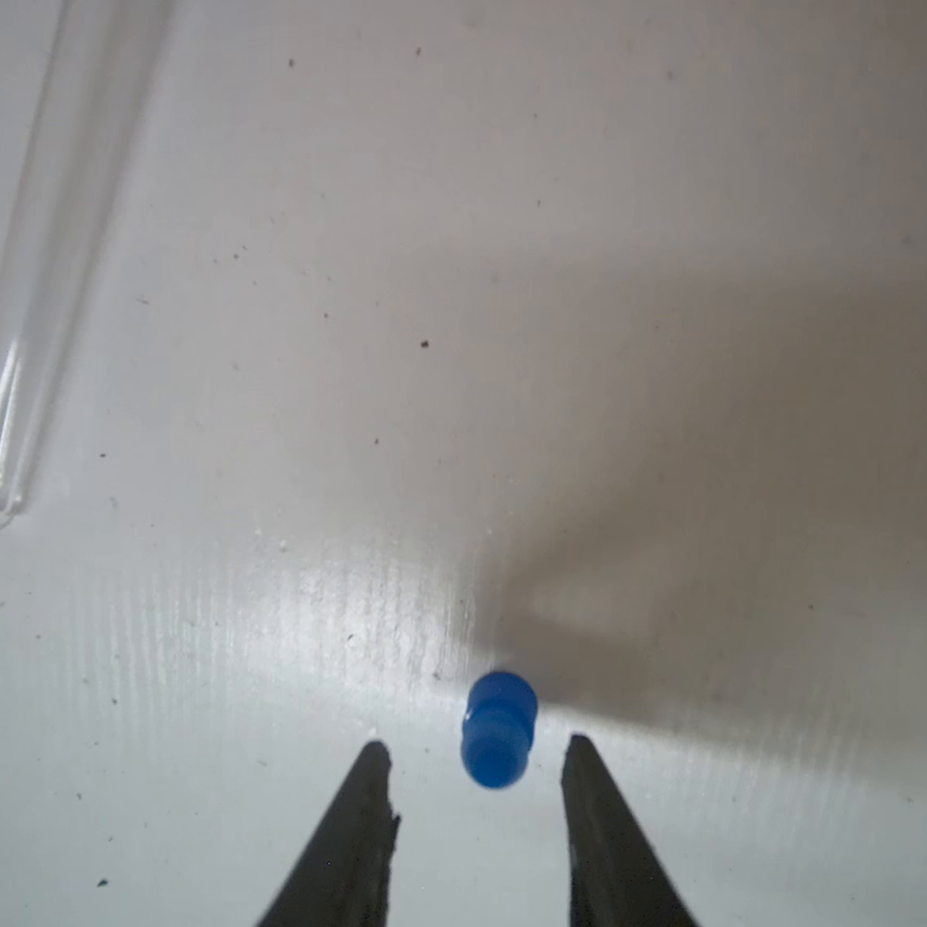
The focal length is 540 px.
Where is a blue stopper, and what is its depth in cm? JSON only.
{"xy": [502, 698], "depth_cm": 11.8}
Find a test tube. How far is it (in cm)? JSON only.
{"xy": [109, 34], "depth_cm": 12.1}
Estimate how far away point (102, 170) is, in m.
0.12
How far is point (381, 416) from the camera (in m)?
0.12
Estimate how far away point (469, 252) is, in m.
0.12
